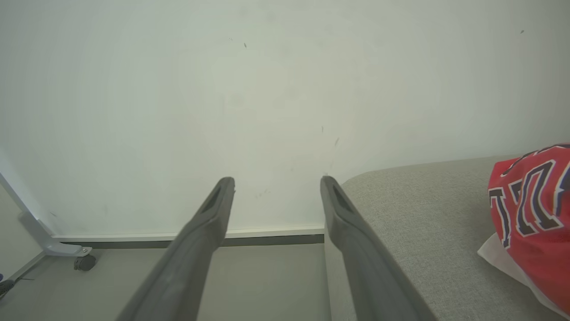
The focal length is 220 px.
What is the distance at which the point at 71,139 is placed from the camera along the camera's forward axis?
0.619 meters

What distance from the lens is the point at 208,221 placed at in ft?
0.283

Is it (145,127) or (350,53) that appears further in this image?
(145,127)

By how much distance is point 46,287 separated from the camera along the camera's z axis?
0.702 meters

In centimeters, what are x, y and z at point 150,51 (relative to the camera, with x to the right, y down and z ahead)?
(-30.8, -29.1, 48.7)

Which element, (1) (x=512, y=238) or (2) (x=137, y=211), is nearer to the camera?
(1) (x=512, y=238)

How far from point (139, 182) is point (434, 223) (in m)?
0.754

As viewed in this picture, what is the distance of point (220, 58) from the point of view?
480 millimetres

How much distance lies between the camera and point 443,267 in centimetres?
21.7

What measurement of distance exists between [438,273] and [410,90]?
0.400 meters

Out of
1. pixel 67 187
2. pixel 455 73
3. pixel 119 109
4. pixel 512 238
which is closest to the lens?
pixel 512 238

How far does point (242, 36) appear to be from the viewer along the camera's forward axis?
1.495 feet

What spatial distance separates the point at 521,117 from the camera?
0.457 metres

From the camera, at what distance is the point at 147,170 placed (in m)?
0.643

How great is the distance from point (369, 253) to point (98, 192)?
0.907 metres

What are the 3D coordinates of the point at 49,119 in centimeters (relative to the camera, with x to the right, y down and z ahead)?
(-68.0, -16.9, 59.3)

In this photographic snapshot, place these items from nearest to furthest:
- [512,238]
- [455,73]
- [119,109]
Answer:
[512,238] < [455,73] < [119,109]

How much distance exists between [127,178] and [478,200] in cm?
83.9

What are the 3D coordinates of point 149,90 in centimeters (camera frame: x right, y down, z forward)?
(-33.6, -21.6, 53.1)

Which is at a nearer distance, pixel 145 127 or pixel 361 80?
pixel 361 80

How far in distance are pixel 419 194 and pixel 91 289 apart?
970 millimetres

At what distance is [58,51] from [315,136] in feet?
2.202

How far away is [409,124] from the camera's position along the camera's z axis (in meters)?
0.499
